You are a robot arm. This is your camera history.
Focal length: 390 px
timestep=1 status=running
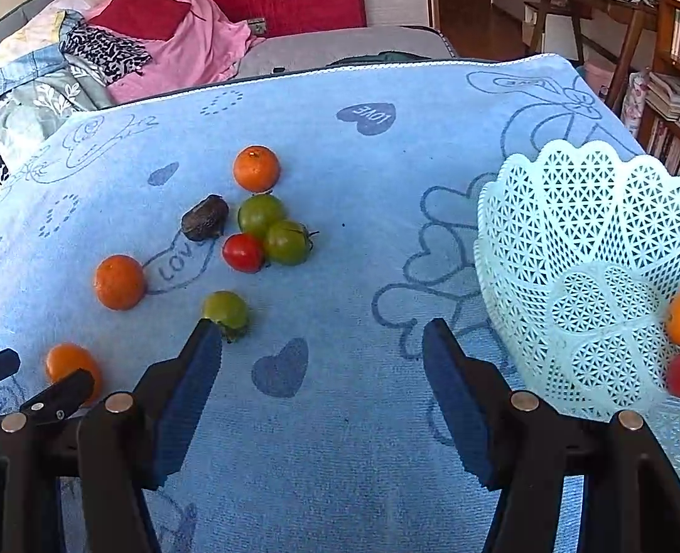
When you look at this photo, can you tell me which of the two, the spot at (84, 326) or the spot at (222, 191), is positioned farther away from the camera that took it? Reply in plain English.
The spot at (222, 191) is the farther one.

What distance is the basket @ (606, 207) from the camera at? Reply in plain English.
The basket @ (606, 207) sits about 21.8 centimeters away.

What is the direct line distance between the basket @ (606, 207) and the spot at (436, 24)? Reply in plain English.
Just about 344.0 centimeters.

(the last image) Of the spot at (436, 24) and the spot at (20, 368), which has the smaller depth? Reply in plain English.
Should be the spot at (20, 368).

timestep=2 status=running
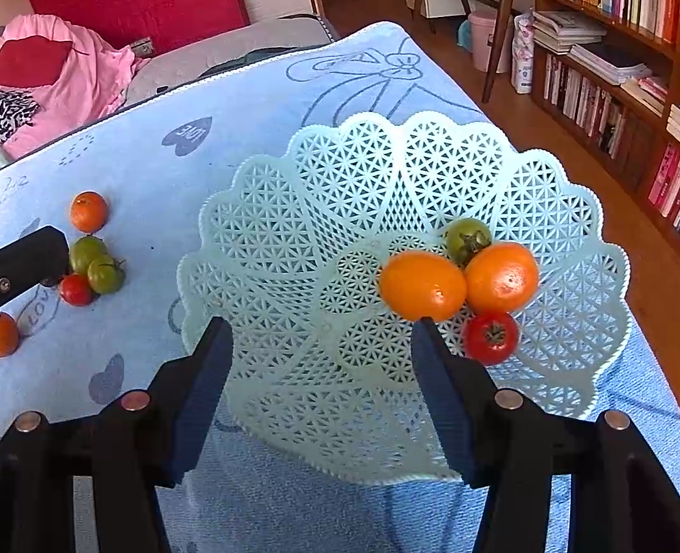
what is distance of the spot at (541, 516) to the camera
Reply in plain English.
It's roughly 4.9 centimeters from the lens.

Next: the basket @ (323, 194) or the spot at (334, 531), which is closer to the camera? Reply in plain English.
The spot at (334, 531) is nearer the lens.

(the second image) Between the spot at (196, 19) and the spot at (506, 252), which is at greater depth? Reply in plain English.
Probably the spot at (196, 19).

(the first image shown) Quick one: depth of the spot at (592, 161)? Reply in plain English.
Looks like 21.1 centimeters.

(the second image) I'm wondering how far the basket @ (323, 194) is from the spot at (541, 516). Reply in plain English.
22.2 centimeters

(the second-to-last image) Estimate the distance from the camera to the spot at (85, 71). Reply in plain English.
I'd say 90.1 centimeters.

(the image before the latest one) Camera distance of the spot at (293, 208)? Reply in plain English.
Approximately 29.6 centimeters.

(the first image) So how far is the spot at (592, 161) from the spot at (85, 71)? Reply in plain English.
Straight line: 132.1 centimeters.

